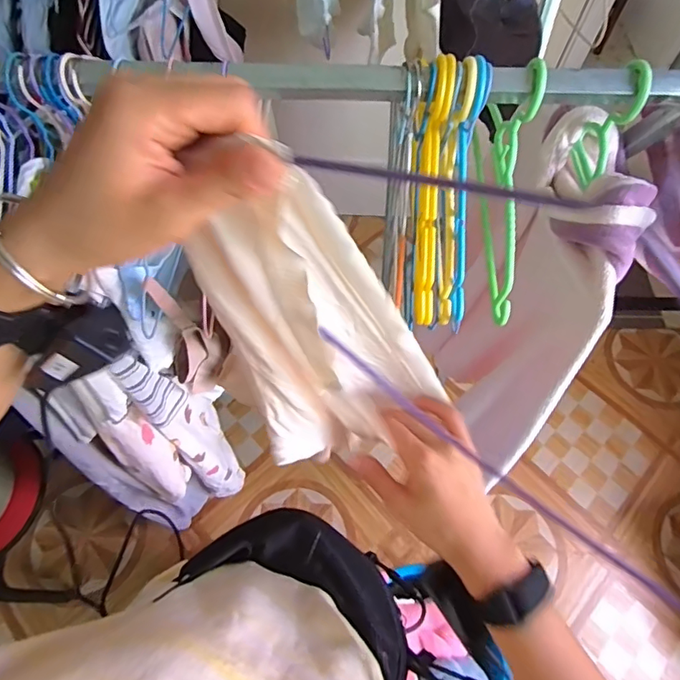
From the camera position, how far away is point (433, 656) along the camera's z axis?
1.046 metres

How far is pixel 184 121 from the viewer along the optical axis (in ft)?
0.614

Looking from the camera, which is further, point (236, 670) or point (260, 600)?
point (260, 600)

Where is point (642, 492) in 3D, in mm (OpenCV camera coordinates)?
(906, 454, 1507)

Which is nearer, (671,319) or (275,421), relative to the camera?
(275,421)

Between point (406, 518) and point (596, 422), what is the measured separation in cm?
136.6

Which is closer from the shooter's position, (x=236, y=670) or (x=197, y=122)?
(x=197, y=122)

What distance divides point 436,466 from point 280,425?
0.124 m

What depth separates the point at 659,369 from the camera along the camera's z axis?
5.370ft

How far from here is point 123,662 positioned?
0.837 ft

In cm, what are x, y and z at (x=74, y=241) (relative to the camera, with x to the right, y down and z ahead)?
(-11.2, -4.2, 20.2)

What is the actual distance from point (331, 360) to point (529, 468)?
1368 mm

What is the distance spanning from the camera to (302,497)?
4.872 feet

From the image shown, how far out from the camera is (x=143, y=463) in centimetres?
78.4

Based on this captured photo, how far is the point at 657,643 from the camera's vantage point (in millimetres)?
1296

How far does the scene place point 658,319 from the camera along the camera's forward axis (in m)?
1.685

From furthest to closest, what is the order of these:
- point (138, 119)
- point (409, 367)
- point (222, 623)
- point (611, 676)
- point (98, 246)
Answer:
1. point (611, 676)
2. point (409, 367)
3. point (222, 623)
4. point (98, 246)
5. point (138, 119)

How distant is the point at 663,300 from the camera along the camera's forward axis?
5.446ft

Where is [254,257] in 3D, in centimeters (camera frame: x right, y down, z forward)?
(-4.5, -4.3, 25.0)

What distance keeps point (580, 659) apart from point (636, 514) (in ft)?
4.311

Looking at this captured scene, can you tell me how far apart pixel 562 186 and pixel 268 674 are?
0.596 metres

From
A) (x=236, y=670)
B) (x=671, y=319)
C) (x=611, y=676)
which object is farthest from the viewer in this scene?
(x=671, y=319)

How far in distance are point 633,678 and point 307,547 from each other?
1.225 m
